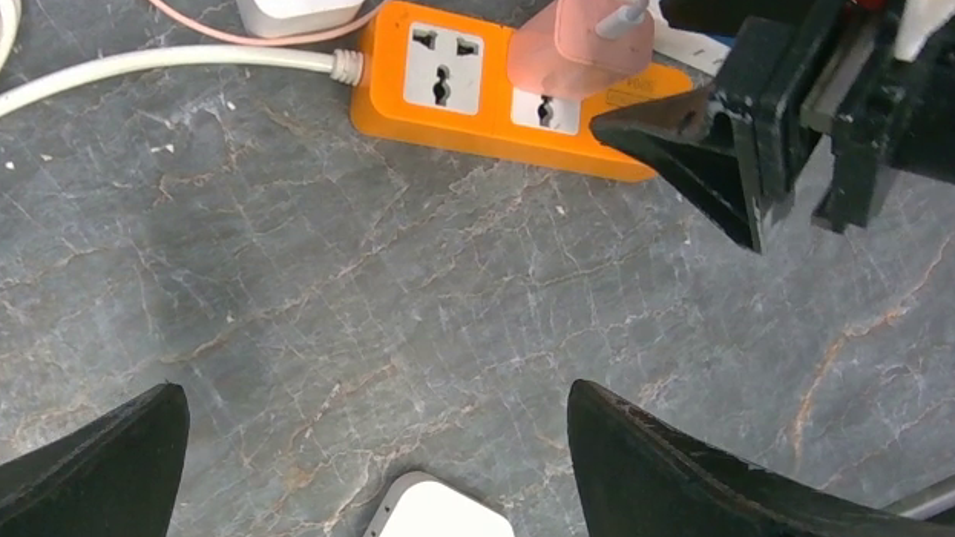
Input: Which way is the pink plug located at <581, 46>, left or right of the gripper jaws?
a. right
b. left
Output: a
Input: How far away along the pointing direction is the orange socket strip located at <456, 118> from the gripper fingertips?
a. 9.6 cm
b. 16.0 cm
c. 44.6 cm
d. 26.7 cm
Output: b
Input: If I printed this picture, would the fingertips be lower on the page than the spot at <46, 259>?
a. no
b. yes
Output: b
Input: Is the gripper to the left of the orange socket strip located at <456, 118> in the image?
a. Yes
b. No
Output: a
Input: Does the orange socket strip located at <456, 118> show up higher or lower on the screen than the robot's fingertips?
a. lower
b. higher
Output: b
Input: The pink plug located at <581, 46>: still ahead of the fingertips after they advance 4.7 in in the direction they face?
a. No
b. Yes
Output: b
